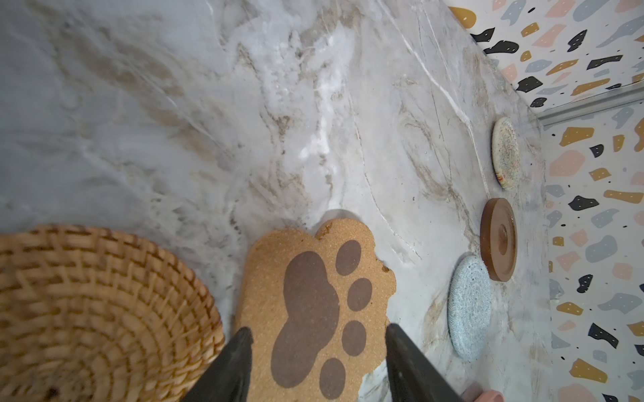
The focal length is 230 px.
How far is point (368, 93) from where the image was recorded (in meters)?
0.179

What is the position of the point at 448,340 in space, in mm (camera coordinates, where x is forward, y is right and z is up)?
(236, 137, -125)

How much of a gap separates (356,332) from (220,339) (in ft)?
0.290

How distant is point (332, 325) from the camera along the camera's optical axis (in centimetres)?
14.2

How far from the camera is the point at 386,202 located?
0.186 metres

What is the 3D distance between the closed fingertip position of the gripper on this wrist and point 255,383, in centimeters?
4.6

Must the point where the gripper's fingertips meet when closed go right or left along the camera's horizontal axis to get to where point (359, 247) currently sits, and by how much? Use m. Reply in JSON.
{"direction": "right", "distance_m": 0.030}

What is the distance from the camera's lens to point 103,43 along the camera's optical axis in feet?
0.293

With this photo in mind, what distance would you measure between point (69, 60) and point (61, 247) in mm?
64

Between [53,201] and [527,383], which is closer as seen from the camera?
[53,201]

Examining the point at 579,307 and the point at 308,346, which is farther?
the point at 579,307

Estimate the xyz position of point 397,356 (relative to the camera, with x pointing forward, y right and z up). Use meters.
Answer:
(0.078, 0.027, -0.046)

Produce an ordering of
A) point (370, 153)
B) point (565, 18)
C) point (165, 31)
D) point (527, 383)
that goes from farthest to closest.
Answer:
point (527, 383) > point (565, 18) > point (370, 153) > point (165, 31)

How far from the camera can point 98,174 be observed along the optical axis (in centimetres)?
8.7

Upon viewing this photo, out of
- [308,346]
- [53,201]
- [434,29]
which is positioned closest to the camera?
[53,201]

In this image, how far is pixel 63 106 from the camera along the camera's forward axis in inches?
3.24

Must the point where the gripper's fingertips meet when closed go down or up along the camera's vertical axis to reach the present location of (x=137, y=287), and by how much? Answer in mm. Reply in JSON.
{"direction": "up", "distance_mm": 23}

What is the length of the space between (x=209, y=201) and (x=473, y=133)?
331mm

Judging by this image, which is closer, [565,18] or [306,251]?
[306,251]

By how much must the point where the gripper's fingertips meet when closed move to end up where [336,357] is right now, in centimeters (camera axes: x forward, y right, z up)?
(4.8, 1.3, -3.5)

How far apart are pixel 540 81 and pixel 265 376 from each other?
0.664m

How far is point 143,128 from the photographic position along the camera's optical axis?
0.313 ft

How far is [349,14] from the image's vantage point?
170 millimetres

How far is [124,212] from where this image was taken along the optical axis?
0.091m

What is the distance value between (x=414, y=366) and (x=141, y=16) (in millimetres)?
163

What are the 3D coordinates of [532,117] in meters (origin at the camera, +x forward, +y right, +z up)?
(0.471, 0.447, 0.184)

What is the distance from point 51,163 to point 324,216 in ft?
0.399
